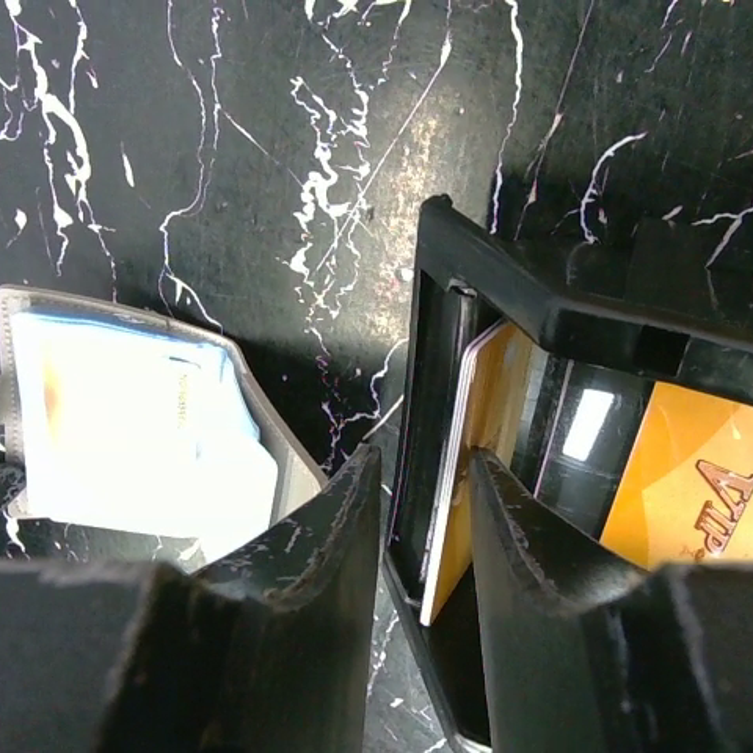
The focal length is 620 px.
Input: The yellow card located at (x=727, y=479): left or right of the hand?
Output: right
Input: Would the yellow card located at (x=727, y=479) remain out ahead of the end effector after it moves 2 centimeters forward?
Output: No
